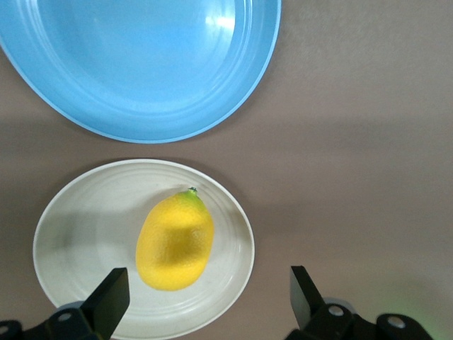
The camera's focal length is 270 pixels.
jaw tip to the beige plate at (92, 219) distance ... 141 millimeters
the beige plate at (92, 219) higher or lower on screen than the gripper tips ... higher
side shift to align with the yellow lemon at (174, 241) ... left 30 millimeters
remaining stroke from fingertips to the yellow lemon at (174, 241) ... 44 millimeters
